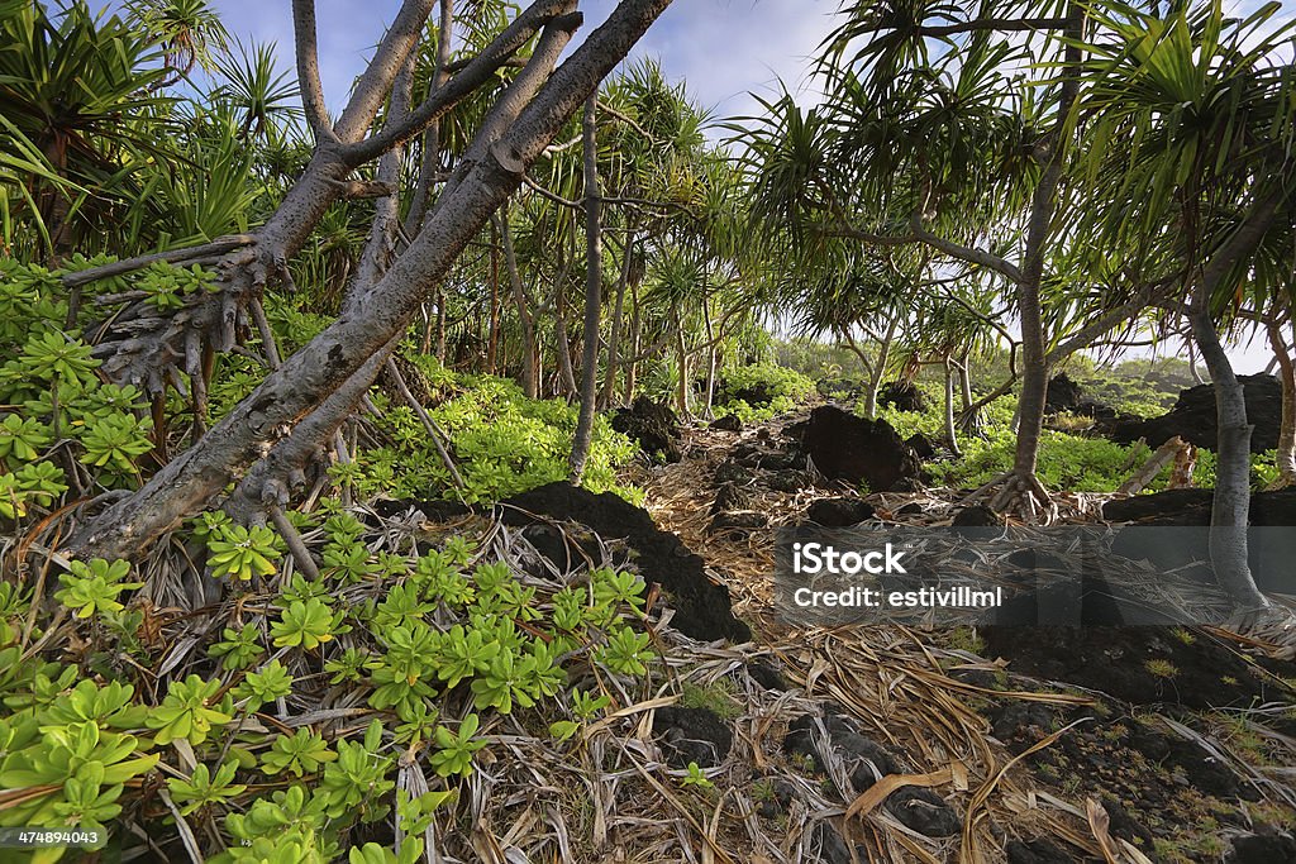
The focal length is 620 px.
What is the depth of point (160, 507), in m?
2.151
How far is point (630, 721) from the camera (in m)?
2.199
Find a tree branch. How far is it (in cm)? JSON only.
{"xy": [160, 258], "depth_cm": 263.7}
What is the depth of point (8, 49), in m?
3.030
